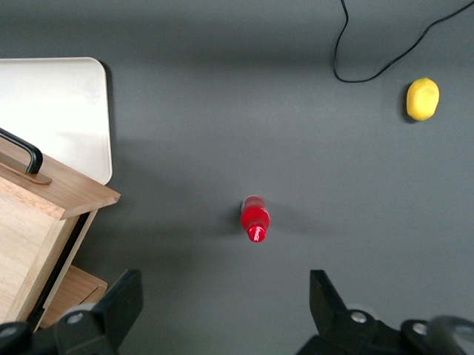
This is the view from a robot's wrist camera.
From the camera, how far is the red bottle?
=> 47 centimeters from the camera.
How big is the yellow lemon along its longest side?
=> That's around 8 centimeters.
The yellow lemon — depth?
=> It's roughly 55 centimeters from the lens.
